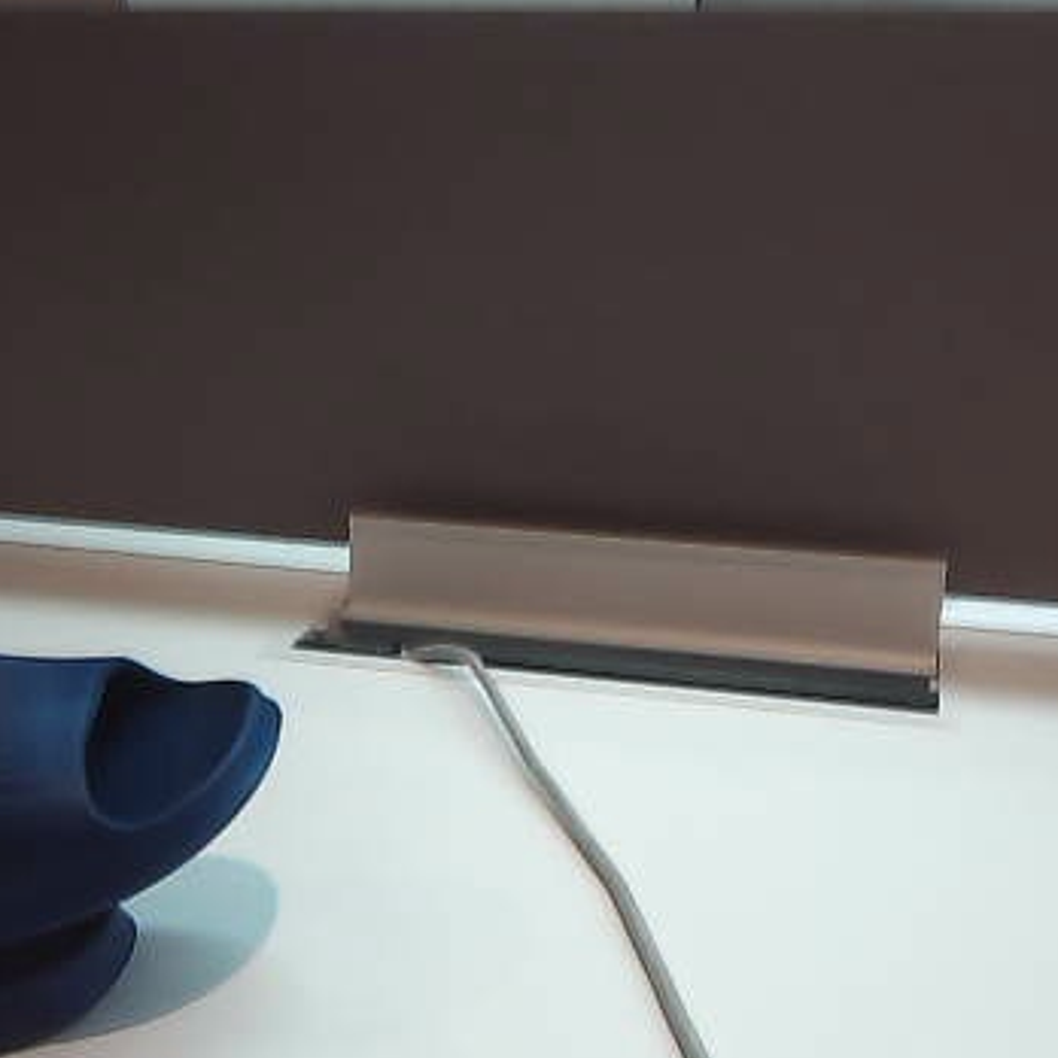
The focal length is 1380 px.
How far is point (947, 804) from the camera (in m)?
0.642
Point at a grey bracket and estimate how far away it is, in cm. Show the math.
Position in the image: (764, 621)
Endpoints: (352, 588), (937, 633)
Apparent span = √((937 - 352)² + (633 - 588)²) = 587 px
Actual span ≈ 36.5 cm
Distance = focal length · actual span / apparent span = 1380 · 36.5 / 587 = 85.8 cm
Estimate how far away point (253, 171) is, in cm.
83.4
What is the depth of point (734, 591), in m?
0.833
